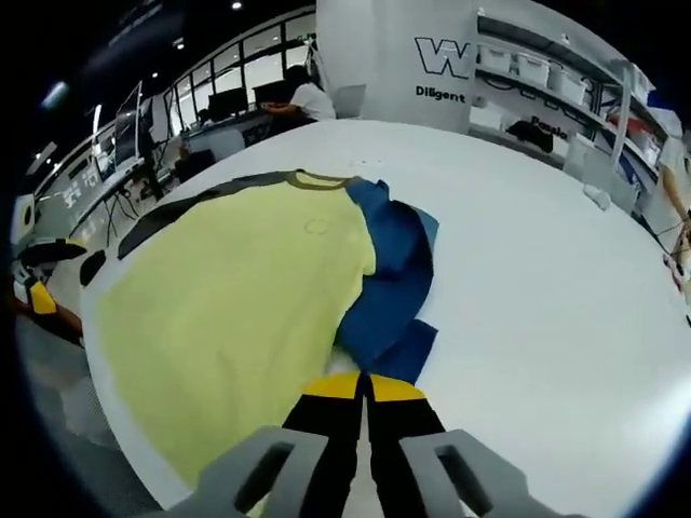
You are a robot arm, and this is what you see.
The camera is separated from the surface at 161,282 by 185 mm.
The camera is separated from the surface at 335,250 by 192 mm.
The camera is separated from the surface at 296,220 by 230 mm.
